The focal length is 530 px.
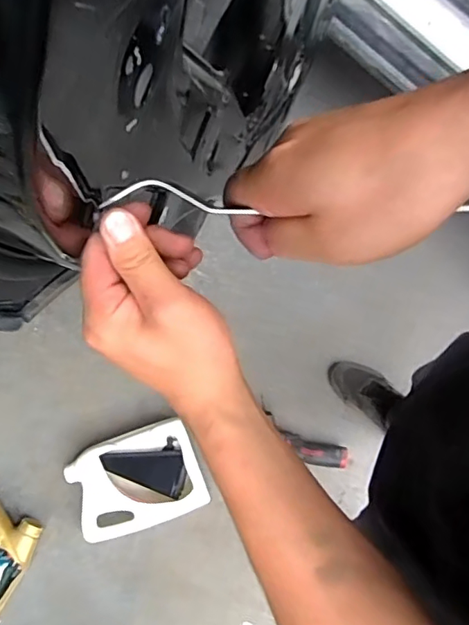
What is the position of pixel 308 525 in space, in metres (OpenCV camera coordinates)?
(0.038, 0.113, 0.273)

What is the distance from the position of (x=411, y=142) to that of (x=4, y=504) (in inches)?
49.97

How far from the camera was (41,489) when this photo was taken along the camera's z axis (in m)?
1.205

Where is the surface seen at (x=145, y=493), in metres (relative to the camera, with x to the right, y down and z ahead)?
(-0.212, 0.424, 1.179)

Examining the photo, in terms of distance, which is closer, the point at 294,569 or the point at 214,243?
the point at 294,569

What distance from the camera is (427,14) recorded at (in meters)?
1.129

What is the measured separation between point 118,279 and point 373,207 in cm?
13.1

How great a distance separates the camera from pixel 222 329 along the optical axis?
28.8cm

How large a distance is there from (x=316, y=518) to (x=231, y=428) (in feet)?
0.217

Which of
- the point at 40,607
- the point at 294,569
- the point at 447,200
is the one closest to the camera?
the point at 447,200

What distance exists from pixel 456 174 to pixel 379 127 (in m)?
0.035

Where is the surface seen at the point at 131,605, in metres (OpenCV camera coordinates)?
(-0.242, 0.688, 1.154)

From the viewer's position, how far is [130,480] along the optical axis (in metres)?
1.185

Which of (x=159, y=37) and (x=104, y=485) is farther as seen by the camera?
(x=104, y=485)

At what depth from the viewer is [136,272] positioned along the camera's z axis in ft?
0.889

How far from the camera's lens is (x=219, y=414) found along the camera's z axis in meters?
0.281

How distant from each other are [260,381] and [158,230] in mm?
1033

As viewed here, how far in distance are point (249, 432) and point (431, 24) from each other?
1.110m

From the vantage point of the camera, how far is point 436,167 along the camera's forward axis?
0.702 ft

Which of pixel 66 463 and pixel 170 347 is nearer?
pixel 170 347

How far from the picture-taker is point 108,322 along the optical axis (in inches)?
10.56

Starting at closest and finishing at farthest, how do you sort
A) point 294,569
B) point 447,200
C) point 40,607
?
point 447,200, point 294,569, point 40,607

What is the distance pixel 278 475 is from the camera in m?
0.283
